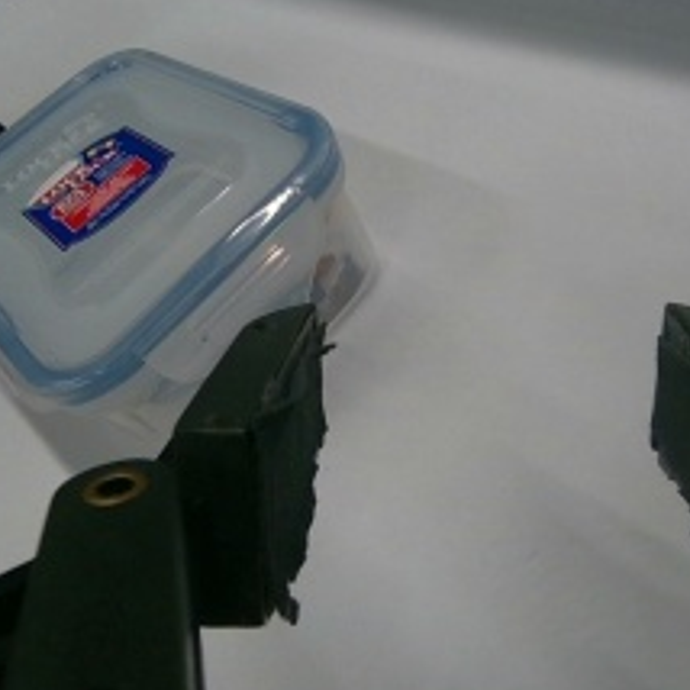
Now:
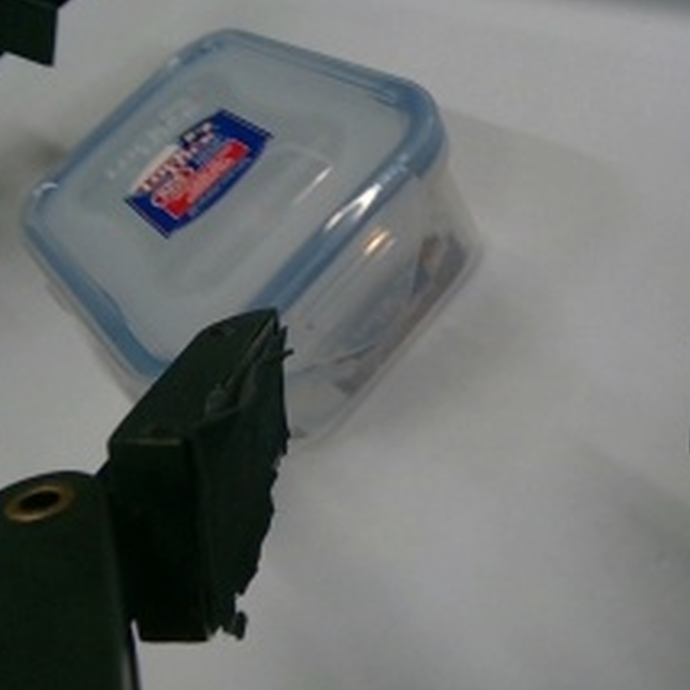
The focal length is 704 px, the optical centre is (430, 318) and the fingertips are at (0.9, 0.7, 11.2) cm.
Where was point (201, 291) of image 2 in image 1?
[97, 304]
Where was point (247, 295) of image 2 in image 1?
[144, 307]
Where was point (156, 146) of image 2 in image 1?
[57, 161]
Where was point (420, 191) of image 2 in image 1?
[316, 212]
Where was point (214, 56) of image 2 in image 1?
[120, 74]
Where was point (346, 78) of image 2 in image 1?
[248, 103]
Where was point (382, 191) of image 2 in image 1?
[278, 211]
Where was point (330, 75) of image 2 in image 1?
[232, 99]
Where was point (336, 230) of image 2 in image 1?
[233, 247]
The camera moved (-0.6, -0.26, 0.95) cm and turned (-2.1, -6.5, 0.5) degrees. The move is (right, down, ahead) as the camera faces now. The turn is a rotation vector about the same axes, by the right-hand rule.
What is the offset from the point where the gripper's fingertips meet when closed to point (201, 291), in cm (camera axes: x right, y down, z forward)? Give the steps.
Same point in image 1: (97, 304)
Lens distortion: small, but the point shifts too little to triangulate reliably
Depth ≈ 15.4 cm
Right of the camera = (x − centre x) × depth / focal length = (201 − 430) × 15.4 / 704 = -5.0 cm
Down from the camera = (y − centre y) × depth / focal length = (291 − 318) × 15.4 / 704 = -0.6 cm
From the fingertips = (right, down, depth) − fingertips = (-5.0, -0.6, 15.4) − (0.9, 0.7, 11.2) = (-5.9, -1.3, 4.2) cm
Is that point where the fingertips would close? no
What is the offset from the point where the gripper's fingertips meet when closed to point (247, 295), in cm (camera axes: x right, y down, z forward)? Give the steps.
Same point in image 1: (144, 307)
Lens distortion: small, but the point shifts too little to triangulate reliably
Depth ≈ 14.9 cm
Right of the camera = (x − centre x) × depth / focal length = (247 − 430) × 14.9 / 704 = -3.9 cm
Down from the camera = (y − centre y) × depth / focal length = (295 − 318) × 14.9 / 704 = -0.5 cm
From the fingertips = (right, down, depth) − fingertips = (-3.9, -0.5, 14.9) − (0.9, 0.7, 11.2) = (-4.8, -1.2, 3.7) cm
Is that point where the fingertips would close? no
